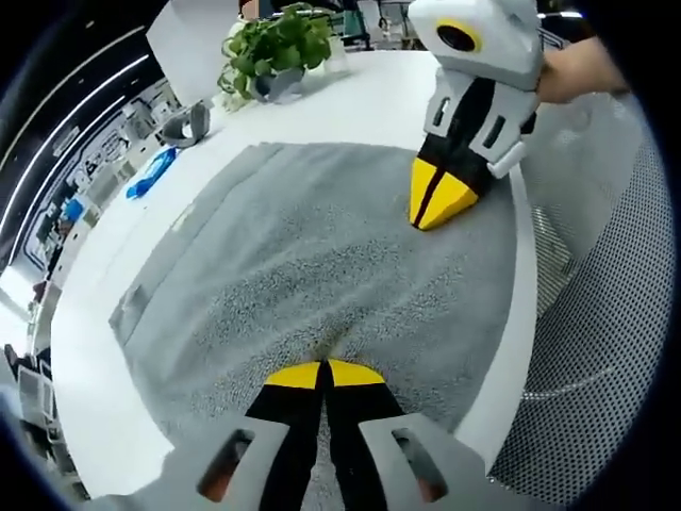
1. Distance from camera to pixel [346, 96] minus distance to pixel [480, 363]: what is it? Roughly is fine.
About 28 cm
2. What's the camera's distance to pixel [450, 316]? Roughly is fine.
About 12 cm
3. What distance separates pixel [162, 386] from the camera? Roughly is fine.
About 13 cm
4. From this vantage point, how far off is pixel [281, 310]? Roughly is fine.
About 15 cm
5. Based on this photo, what's the distance between pixel [450, 316] and pixel [471, 275]? Roughly is fine.
About 3 cm
